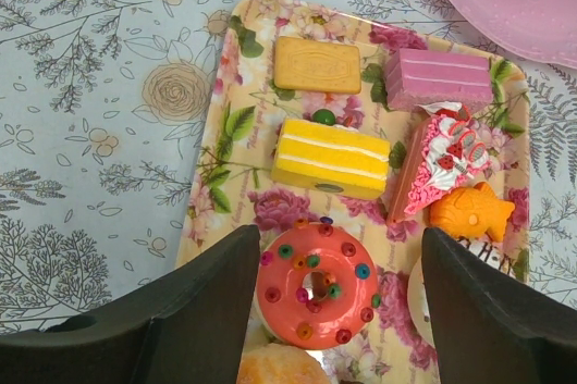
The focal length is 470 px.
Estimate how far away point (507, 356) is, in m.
0.070
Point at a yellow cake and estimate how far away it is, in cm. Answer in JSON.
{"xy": [331, 159], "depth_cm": 26.4}
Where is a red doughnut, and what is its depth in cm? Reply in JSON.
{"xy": [334, 314], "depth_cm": 24.1}
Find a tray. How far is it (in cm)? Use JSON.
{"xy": [235, 199], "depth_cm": 27.4}
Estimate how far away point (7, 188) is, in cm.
24.6
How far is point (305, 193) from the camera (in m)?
0.285
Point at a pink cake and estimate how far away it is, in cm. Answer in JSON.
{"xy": [431, 77], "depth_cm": 29.9}
